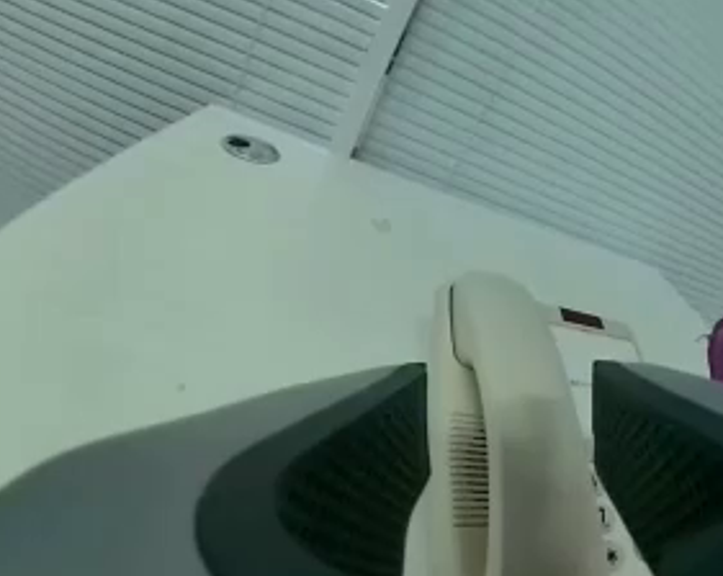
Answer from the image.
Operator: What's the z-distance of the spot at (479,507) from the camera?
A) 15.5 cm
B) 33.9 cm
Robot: A
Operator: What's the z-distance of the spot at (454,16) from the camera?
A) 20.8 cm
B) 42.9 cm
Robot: B
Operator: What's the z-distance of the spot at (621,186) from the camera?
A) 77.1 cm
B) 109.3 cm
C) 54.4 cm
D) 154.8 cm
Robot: C
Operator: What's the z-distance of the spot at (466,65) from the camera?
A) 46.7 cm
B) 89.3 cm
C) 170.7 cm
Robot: A
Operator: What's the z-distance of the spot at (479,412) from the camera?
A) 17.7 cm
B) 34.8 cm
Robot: A
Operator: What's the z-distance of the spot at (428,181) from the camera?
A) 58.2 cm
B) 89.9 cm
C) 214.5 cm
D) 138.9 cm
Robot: A
